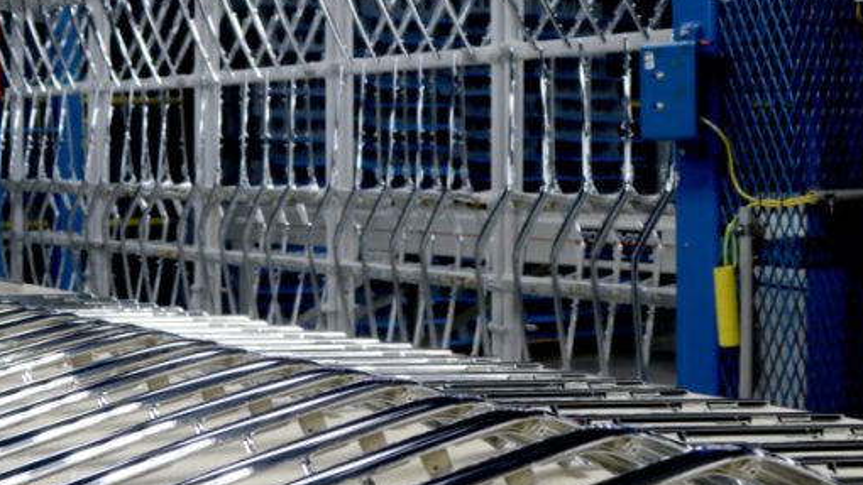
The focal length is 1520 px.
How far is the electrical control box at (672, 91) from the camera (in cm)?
315.4
